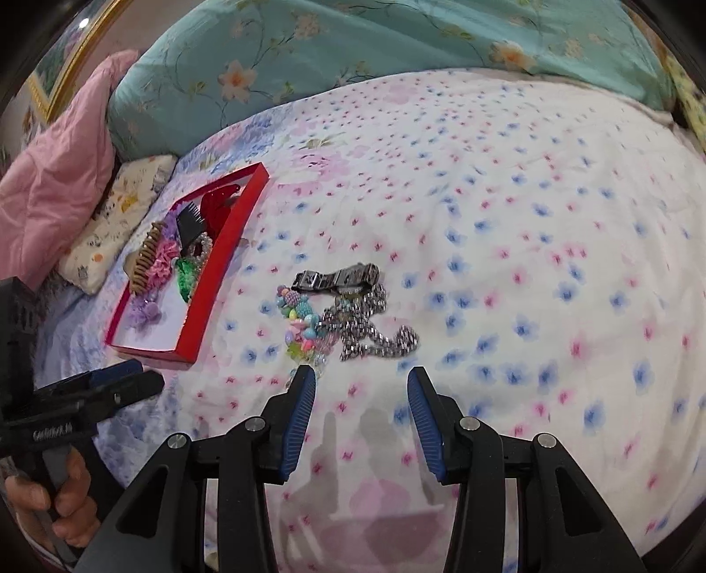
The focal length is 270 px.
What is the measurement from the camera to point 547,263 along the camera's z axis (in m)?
0.141

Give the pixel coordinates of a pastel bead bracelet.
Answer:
(300, 322)

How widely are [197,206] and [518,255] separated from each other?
0.451m

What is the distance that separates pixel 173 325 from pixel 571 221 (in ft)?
1.300

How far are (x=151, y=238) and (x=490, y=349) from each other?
0.420 metres

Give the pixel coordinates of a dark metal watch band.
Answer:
(340,276)

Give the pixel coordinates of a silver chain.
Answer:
[375,340]

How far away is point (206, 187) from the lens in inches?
14.74

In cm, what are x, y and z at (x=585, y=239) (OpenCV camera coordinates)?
(16.0, -4.4, 13.8)

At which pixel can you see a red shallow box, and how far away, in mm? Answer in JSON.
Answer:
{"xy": [221, 269], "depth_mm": 265}

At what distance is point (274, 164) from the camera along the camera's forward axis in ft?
1.254

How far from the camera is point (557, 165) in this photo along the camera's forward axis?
18.6cm

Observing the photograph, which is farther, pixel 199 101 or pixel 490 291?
pixel 199 101

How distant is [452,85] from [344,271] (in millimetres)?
433

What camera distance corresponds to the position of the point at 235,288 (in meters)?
0.254

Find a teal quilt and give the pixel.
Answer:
(309, 53)

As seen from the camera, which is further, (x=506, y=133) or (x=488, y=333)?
(x=506, y=133)

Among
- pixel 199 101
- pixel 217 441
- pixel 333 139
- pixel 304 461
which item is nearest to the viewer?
pixel 217 441

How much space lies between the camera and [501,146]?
23.0 centimetres

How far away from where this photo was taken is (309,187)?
0.312 metres

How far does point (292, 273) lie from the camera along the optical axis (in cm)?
25.0

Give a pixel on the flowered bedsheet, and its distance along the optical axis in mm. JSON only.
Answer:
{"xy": [530, 221], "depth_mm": 165}

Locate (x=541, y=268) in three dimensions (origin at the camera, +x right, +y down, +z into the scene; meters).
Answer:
(0.114, -0.021, 0.141)
